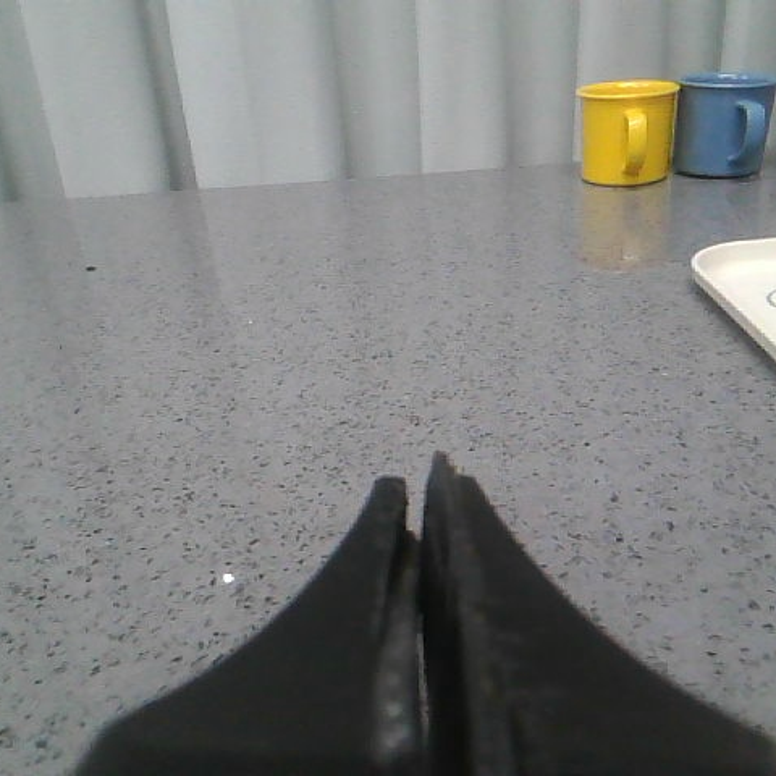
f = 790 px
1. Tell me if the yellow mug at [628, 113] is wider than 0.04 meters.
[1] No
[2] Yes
[2]
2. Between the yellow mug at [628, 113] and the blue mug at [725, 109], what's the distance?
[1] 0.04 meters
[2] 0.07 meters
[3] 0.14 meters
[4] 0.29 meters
[2]
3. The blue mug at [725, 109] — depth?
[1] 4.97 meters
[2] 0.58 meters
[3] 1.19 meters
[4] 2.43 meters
[2]
